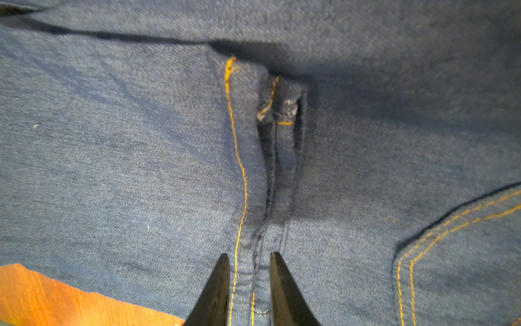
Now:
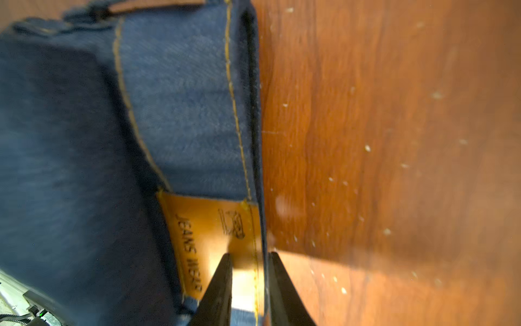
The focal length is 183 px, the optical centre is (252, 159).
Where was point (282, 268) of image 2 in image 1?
on the gripper
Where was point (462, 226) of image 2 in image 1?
out of view
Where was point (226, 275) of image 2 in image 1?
on the gripper
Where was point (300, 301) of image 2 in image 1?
on the gripper
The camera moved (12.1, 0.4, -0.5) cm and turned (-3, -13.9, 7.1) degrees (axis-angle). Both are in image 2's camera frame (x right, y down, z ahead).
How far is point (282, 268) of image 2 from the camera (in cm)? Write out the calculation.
Match in image 1: it moves with the camera, so can't triangulate
Depth ≈ 8.1 cm
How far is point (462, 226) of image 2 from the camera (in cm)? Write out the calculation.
Match in image 1: out of view, so can't triangulate
Depth ≈ 6.6 cm
